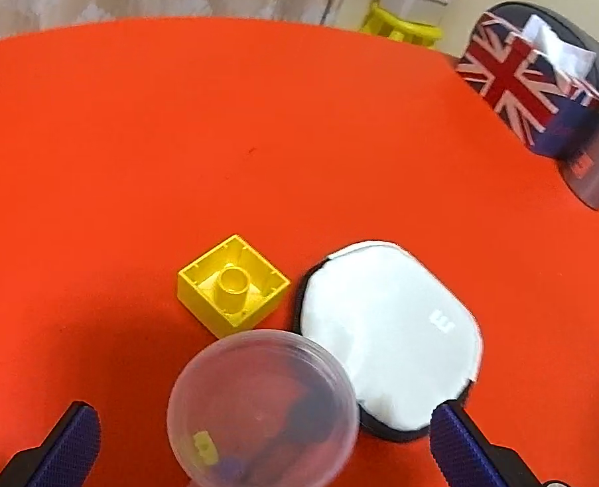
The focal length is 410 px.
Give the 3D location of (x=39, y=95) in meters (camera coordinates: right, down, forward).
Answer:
(-0.183, -0.115, 0.238)

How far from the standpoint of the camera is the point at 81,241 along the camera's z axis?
17.3 centimetres

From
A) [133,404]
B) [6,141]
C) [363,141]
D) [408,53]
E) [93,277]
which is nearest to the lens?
[133,404]

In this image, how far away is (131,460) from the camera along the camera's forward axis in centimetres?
12.1

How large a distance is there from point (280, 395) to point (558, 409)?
17.3cm

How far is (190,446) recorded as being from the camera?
11.2 centimetres

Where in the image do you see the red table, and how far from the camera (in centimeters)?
(61, 164), 20.1 centimeters

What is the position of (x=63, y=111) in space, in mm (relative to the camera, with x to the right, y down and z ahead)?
(-155, -94, 231)

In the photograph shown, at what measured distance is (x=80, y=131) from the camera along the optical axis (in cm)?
22.3

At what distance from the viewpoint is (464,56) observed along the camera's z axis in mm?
458

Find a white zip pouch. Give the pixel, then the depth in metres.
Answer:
[389, 334], 0.163 metres

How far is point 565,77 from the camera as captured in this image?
0.33 metres

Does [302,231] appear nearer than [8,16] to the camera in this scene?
Yes

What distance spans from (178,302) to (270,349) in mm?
55

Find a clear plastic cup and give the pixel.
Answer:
(262, 420)

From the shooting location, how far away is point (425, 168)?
0.952 ft

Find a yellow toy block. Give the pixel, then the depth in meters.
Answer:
(233,286), 0.162 meters

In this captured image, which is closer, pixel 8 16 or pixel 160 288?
pixel 160 288

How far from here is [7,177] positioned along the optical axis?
0.18 metres

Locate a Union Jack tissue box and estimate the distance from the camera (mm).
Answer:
[523, 82], 379 mm

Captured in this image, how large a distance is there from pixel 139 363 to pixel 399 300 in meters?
0.11

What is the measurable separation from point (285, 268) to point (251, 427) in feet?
0.29
